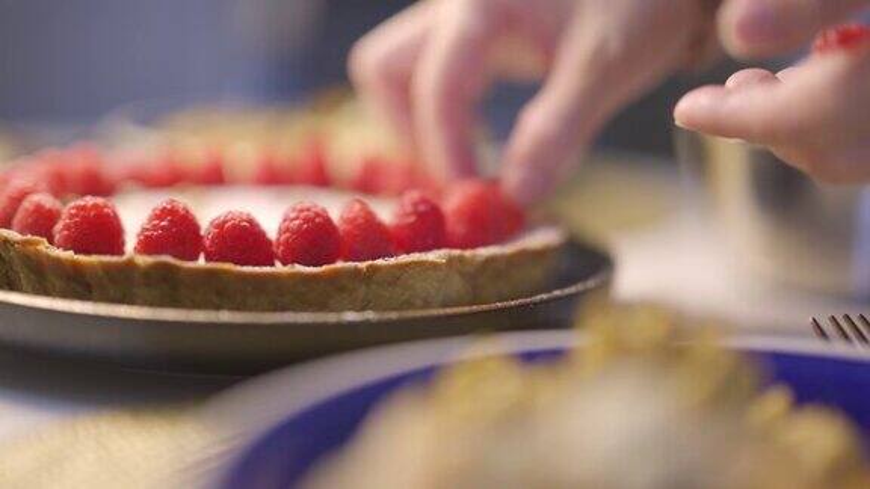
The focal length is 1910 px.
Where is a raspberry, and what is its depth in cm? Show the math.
Pixel: (479, 215)
Opposite edges: (444, 210), (523, 219)
Apparent size = √((523 - 444)² + (219 - 210)²) = 80 px
True size ≈ 2.3 cm
Distance from the camera = focal length · true size / apparent size = 1910 · 2.3 / 80 = 54.9 cm
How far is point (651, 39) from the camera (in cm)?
57.0
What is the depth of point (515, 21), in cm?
61.5
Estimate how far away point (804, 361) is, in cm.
37.9
